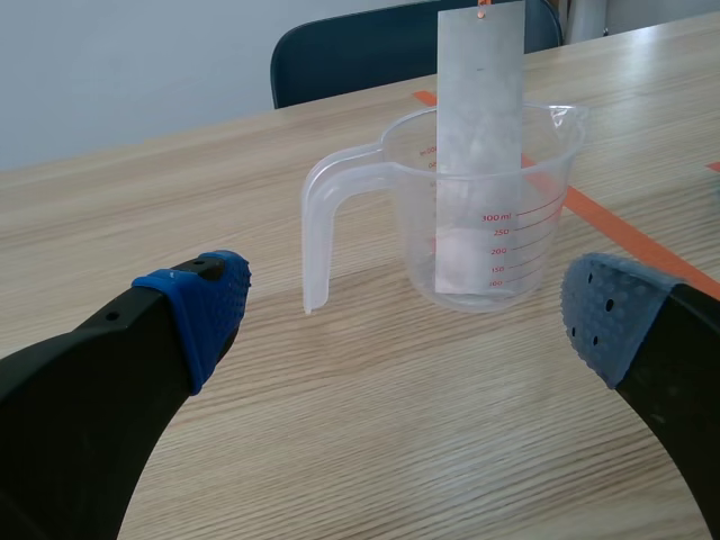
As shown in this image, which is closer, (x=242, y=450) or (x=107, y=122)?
(x=242, y=450)

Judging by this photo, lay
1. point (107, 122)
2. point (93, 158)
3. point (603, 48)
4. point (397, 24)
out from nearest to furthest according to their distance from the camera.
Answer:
point (93, 158)
point (603, 48)
point (397, 24)
point (107, 122)

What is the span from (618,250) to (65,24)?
1.077 meters

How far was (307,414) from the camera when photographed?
198mm

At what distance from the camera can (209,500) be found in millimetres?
172

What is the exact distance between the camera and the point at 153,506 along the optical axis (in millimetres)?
173

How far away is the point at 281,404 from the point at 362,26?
2.062 ft

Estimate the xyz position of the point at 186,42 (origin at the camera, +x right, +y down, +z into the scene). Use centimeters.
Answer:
(-40.2, -53.5, 99.3)

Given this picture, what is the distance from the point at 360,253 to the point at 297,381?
0.107m

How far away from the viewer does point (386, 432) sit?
0.609 ft

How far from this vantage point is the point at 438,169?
0.761 feet

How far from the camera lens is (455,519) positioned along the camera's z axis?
15.5 centimetres

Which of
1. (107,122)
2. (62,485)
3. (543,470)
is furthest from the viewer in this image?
(107,122)

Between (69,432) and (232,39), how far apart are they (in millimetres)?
1165

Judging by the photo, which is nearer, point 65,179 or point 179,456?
point 179,456

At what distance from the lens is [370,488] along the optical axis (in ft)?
0.550

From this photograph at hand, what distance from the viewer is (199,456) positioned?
0.617ft

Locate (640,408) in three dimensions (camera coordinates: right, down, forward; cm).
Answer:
(5.8, 2.8, 9.2)

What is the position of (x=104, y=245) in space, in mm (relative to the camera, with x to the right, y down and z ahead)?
(-207, -26, 350)

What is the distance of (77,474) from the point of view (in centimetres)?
6.8

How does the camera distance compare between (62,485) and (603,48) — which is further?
(603,48)

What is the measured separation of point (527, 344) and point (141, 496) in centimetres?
18.1

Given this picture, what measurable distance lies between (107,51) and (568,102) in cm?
93.6
